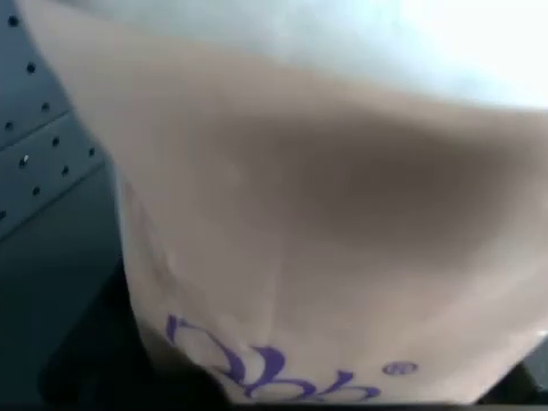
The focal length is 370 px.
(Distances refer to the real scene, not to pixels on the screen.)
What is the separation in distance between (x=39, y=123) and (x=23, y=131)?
0.011 m

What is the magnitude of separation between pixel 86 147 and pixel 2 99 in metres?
0.068

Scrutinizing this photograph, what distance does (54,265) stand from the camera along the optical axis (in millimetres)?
219

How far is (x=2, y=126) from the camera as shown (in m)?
0.201

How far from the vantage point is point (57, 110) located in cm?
23.0

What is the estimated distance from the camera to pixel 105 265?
22.8cm

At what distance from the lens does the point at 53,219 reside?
0.239 m

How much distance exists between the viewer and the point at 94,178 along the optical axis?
270 mm

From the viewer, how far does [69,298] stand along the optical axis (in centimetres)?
20.8

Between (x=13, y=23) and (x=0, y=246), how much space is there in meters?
0.123

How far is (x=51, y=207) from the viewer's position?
24.5 centimetres

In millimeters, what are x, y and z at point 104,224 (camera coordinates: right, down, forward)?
(-113, 13, 248)

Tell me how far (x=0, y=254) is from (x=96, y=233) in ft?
0.170

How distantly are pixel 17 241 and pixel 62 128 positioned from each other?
0.074 meters

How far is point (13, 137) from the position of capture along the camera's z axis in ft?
0.685

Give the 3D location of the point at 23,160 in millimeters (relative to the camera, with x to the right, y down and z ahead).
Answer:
(-149, -27, 222)

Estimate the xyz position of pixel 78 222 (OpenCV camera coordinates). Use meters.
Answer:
(-0.128, 0.011, 0.243)
